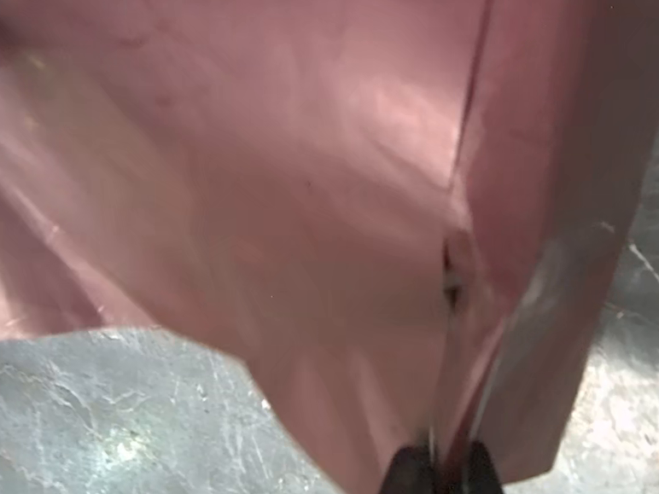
Q: What is the distance between the camera and the point at (625,335)?
A: ~5.1 inches.
Q: which of the point at (7,253) and the point at (429,466) does the camera see from farther away
A: The point at (7,253).
Q: which one closer to camera, the point at (137,471) or the point at (295,7)?
A: The point at (295,7).
Q: Looking at this photo, what's the depth of the point at (90,351)?
A: ~9.6 inches.
